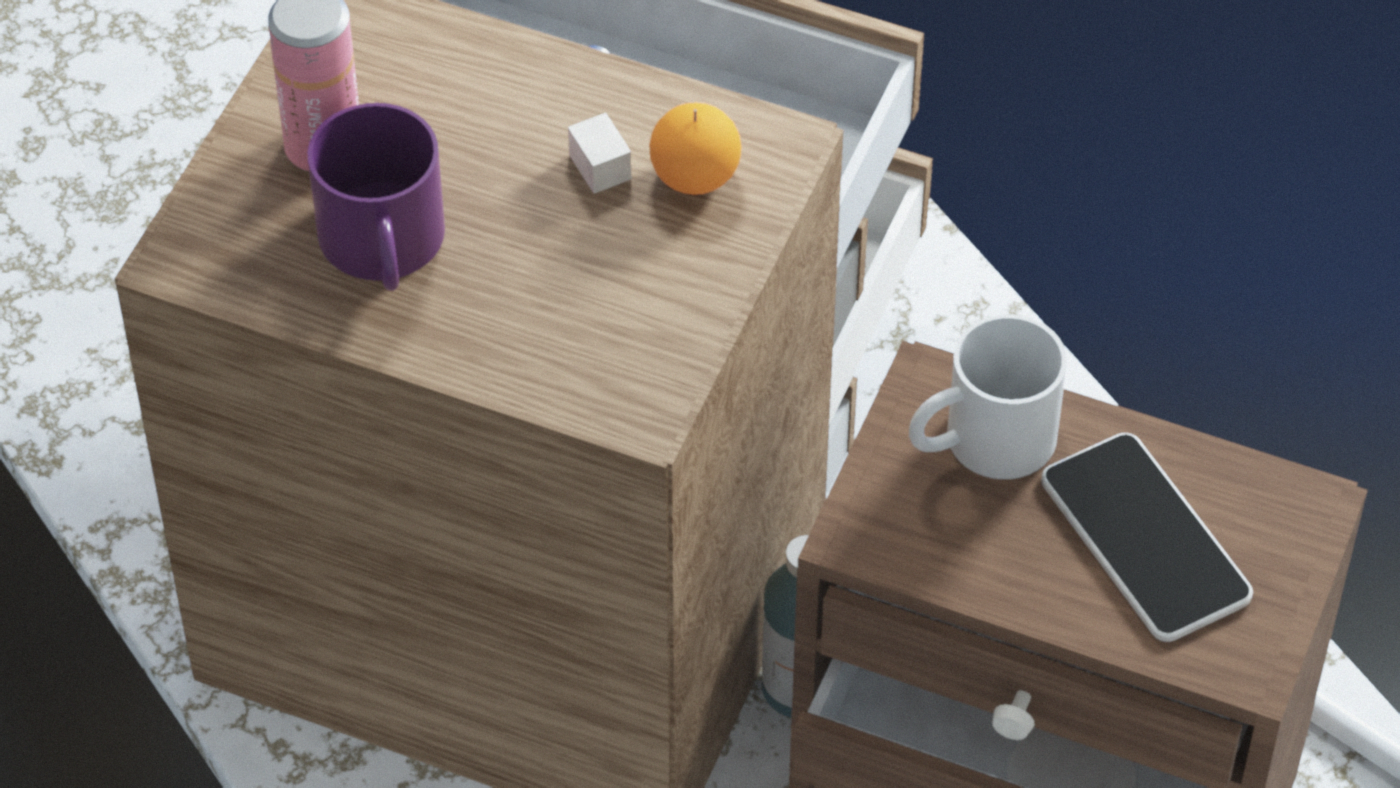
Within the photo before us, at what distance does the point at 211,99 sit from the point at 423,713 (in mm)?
703

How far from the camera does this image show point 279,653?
2.775m

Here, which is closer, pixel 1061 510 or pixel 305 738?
pixel 1061 510

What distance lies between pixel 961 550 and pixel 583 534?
25.1 cm

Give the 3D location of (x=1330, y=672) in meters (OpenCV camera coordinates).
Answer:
(0.482, 0.213, 2.866)

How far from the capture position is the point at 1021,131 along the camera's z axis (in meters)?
4.374

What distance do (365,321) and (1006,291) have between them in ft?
2.598

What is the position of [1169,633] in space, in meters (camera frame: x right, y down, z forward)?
(0.306, 0.156, 2.439)

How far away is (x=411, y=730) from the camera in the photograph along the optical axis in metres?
2.785

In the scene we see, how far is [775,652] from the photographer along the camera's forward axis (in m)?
2.783

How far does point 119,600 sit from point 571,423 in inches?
25.03

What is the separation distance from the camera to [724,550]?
261.2cm

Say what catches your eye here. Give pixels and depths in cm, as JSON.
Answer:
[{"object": "phone", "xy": [1146, 537], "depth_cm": 248.4}, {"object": "mug", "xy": [377, 191], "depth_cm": 251.7}]

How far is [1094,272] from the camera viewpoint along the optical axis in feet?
13.932

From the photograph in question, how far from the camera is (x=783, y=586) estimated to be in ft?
8.974

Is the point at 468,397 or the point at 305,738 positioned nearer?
the point at 468,397

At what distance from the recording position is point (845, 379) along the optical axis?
288.6 centimetres

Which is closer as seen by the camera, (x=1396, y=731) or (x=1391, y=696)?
(x=1396, y=731)
